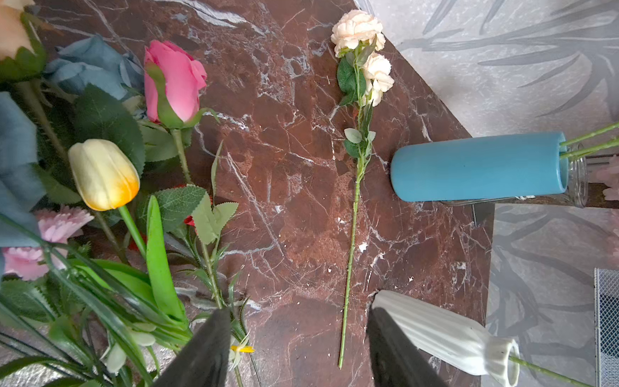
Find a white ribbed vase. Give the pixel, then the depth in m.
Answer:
(442,332), 0.327 m

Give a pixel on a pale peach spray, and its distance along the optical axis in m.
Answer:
[360,48], 0.342 m

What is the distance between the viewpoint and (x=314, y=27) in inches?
13.93

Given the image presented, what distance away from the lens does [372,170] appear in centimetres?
42.7

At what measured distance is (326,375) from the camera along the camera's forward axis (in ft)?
1.170

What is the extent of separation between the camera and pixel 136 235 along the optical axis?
17.2cm

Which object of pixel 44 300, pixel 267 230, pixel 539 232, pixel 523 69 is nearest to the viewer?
pixel 44 300

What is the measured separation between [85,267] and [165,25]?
0.230 meters

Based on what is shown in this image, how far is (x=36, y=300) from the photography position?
143 mm

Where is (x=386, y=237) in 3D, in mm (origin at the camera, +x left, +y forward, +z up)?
(-142, 449, -76)

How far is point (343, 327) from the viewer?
0.375 metres

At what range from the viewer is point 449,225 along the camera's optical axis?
59.5 centimetres

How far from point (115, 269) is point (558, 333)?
972mm

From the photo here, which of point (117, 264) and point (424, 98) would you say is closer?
point (117, 264)

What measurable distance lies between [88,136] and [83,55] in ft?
0.165

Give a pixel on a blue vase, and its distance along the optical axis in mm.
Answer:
[477, 168], 342 mm

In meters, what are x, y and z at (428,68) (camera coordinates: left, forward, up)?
(-0.260, 0.528, 0.258)

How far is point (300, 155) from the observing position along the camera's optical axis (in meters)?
0.335

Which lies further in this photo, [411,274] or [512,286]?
[512,286]

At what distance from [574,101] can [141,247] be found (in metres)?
0.815
